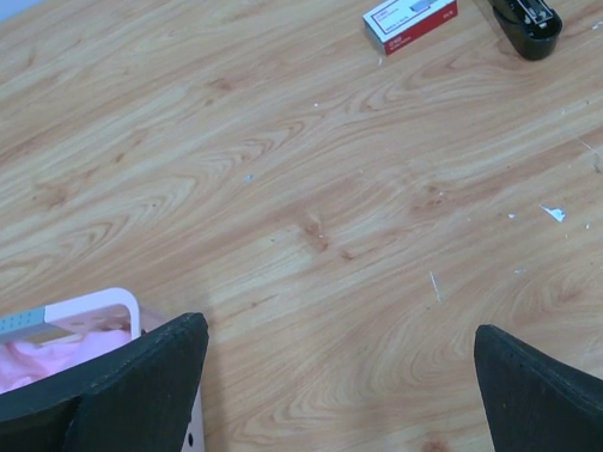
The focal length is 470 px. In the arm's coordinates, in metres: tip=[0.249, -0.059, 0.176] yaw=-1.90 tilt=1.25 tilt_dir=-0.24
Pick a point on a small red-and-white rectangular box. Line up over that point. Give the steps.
Small red-and-white rectangular box: at (424, 4)
Spot straight below the gripper: (406, 390)
Offset right in the picture ≈ 0.027 m
Offset up in the picture ≈ 0.302 m
Picture right, in the arm's axes = (cos(yaw), sin(yaw)) = (cos(-1.90), sin(-1.90)) = (-0.323, -0.946)
Picture up, in the arm's axes = (-sin(yaw), cos(yaw)) = (0.946, -0.323)
Move = offset right · picture right + offset up · picture up = 0.027 · (-0.323, -0.946) + 0.302 · (0.946, -0.323) = (0.277, -0.123) m
Goal = tip + move = (0.249, -0.059) + (0.277, -0.123) = (0.526, -0.182) m
Length of the move = √(0.277² + (-0.123)²) = 0.303 m
Lined up before moving (within 0.02 m)? 0.303 ≥ 0.02, so no
